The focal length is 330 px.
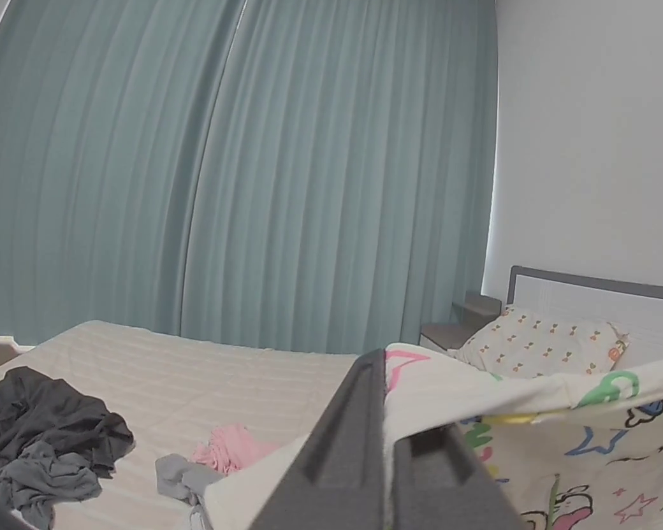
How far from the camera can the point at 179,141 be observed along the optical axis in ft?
5.123

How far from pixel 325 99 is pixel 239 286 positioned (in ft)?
3.575

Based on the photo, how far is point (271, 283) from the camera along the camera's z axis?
1735mm

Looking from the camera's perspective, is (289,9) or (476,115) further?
(476,115)

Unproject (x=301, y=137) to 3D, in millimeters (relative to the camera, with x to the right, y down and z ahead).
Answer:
(-170, -661, 1661)

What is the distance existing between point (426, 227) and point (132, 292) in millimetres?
1629

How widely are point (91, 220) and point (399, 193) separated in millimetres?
1674

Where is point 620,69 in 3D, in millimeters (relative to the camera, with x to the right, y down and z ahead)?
(1163, -737, 853)

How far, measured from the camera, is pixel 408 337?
1.901m

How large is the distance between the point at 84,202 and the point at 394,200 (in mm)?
1684

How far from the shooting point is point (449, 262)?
188.2 cm

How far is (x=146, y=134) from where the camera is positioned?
1.538 meters

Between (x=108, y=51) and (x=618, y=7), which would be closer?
(x=618, y=7)

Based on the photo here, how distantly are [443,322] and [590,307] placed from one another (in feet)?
3.155

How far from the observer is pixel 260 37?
1.543 metres

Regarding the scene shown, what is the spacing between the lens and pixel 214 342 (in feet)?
5.603

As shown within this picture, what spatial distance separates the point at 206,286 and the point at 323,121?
3.461 ft

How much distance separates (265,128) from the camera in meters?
1.626

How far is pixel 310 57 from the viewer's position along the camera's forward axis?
5.259 ft

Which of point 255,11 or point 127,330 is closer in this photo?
point 127,330

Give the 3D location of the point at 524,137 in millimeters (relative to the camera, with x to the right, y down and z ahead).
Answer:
(1065, -674, 1531)
